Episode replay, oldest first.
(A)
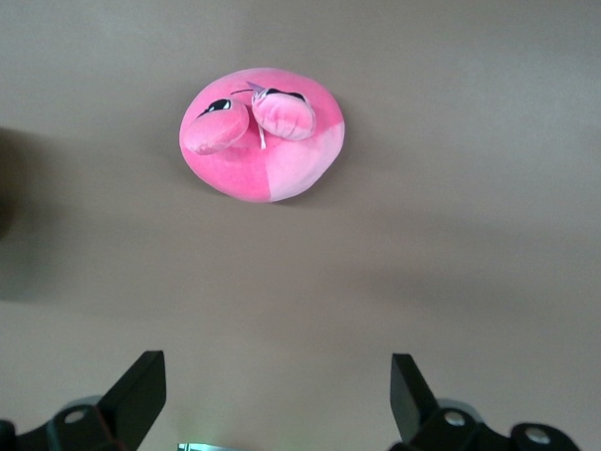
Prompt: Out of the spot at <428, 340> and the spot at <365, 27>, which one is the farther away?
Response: spot at <428, 340>

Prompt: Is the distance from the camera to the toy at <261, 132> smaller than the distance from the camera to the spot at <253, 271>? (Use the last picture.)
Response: yep

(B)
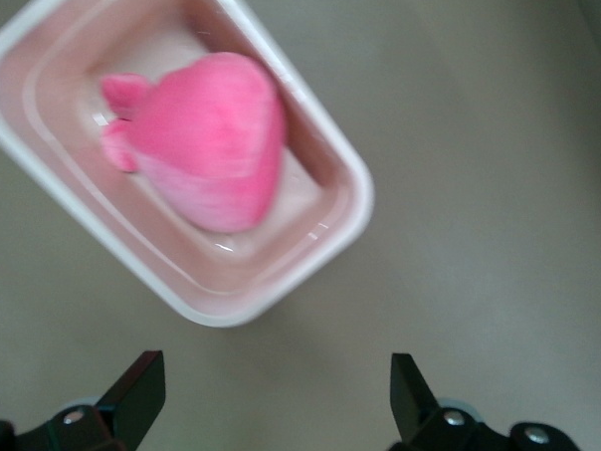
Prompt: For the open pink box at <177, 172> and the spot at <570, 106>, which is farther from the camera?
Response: spot at <570, 106>

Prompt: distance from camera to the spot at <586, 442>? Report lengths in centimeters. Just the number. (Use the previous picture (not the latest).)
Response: 65.1

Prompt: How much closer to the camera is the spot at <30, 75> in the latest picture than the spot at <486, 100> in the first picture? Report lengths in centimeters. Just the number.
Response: 11.7

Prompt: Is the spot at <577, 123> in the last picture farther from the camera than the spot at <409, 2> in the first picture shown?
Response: yep

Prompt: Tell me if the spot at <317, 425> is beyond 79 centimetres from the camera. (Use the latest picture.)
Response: nope

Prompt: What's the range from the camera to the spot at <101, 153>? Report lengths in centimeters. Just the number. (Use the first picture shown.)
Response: 52.2

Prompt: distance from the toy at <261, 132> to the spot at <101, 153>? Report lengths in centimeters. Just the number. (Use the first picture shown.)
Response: 28.6

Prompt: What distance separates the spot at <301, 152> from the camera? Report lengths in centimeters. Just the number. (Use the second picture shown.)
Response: 49.1

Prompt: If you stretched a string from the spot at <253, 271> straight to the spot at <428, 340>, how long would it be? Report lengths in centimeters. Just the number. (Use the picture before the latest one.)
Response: 29.4

